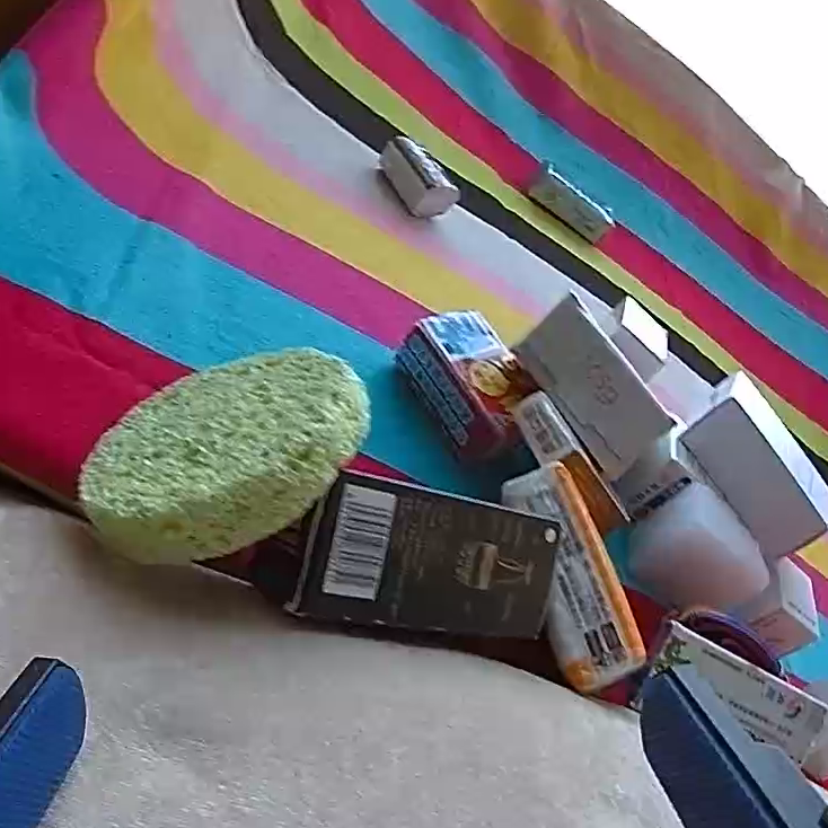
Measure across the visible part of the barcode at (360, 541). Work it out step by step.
Physical span ≈ 2.8 cm
Edge pixels: (348, 596), (372, 489)
Apparent span = sqrt((372 - 348)^2 + (596 - 489)^2) = 110 px
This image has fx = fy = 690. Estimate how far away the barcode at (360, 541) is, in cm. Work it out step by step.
Distance = focal length * physical span / apparent span = 690 * 2.8 / 110 = 17.6 cm
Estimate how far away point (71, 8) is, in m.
0.22
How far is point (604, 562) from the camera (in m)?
0.21
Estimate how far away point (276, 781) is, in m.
0.13
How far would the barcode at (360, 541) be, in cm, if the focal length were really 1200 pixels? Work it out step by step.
Distance = focal length * physical span / apparent span = 1200 * 2.8 / 110 = 30.5 cm
